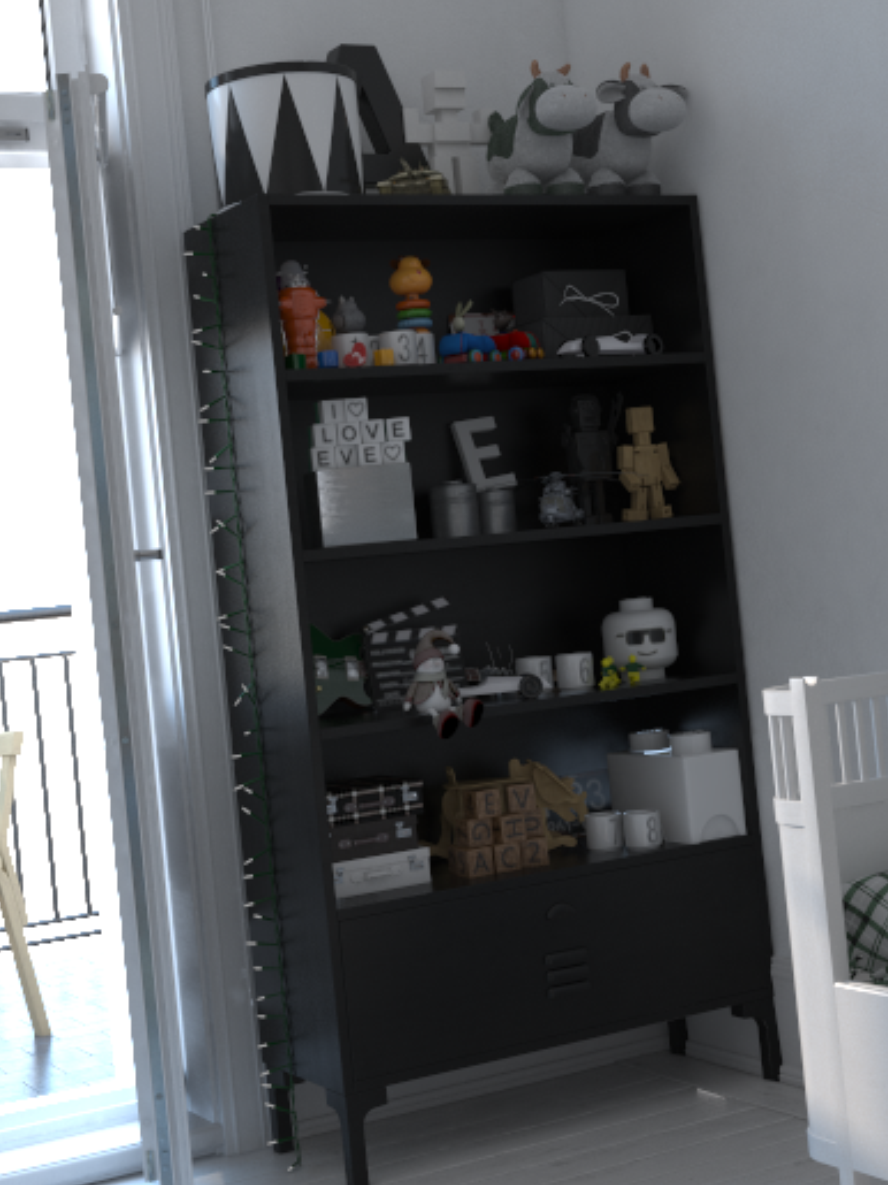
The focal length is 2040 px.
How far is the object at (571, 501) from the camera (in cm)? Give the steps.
Edge pixels: (478, 508), (643, 493)
Real span: about 31.2 cm
Span in pixels = sqrt((643 - 478)^2 + (508 - 493)^2) = 166 px
Depth = focal length * real span / span in pixels = 2040 * 31.2 / 166 = 383.4 cm
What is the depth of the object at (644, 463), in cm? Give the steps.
Edge pixels: (640, 406), (653, 519)
Real span: about 21.9 cm
Span in pixels = sqrt((653 - 640)^2 + (519 - 406)^2) = 114 px
Depth = focal length * real span / span in pixels = 2040 * 21.9 / 114 = 391.9 cm
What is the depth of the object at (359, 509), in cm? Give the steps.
Edge pixels: (319, 507), (414, 499)
Real span: about 16.8 cm
Span in pixels = sqrt((414 - 319)^2 + (507 - 499)^2) = 95 px
Depth = focal length * real span / span in pixels = 2040 * 16.8 / 95 = 360.8 cm
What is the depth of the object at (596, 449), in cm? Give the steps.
Edge pixels: (594, 393), (586, 519)
Real span: about 24.5 cm
Span in pixels = sqrt((594 - 586)^2 + (519 - 393)^2) = 126 px
Depth = focal length * real span / span in pixels = 2040 * 24.5 / 126 = 396.7 cm
